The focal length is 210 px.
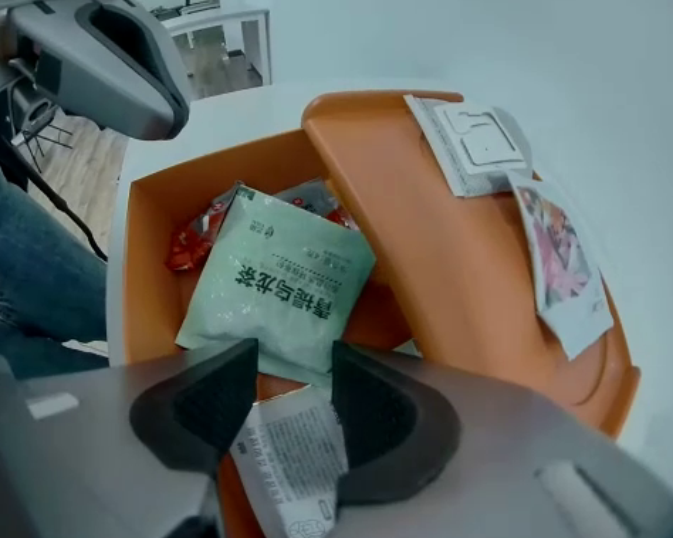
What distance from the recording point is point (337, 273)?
12.2cm

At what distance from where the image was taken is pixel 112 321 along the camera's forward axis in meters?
0.11

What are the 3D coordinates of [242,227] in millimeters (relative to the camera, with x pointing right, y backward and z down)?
(-53, -111, -23)

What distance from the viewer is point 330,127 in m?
0.11

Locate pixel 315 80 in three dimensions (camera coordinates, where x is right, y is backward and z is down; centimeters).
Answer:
(-2.2, -26.0, -29.5)

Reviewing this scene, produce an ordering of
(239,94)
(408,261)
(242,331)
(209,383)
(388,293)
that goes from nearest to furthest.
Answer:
(209,383), (408,261), (242,331), (388,293), (239,94)

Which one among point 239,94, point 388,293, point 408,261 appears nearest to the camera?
point 408,261

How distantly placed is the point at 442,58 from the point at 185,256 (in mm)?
616

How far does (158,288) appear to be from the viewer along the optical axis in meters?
0.10

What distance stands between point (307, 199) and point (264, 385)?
0.13 m

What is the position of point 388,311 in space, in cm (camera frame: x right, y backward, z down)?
(3.3, -13.6, 2.7)

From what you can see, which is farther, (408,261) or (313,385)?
(313,385)

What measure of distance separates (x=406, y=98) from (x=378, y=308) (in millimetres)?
134

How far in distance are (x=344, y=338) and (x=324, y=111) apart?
0.446 feet

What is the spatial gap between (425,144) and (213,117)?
0.25m

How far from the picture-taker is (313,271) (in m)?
0.12

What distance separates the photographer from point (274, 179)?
5.46 inches

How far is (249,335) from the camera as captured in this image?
11.1cm

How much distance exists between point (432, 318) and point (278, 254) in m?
0.08

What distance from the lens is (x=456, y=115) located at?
0.11 m

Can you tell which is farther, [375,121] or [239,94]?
[239,94]

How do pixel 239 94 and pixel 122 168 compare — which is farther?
pixel 239 94

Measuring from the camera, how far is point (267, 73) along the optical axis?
4.118 feet
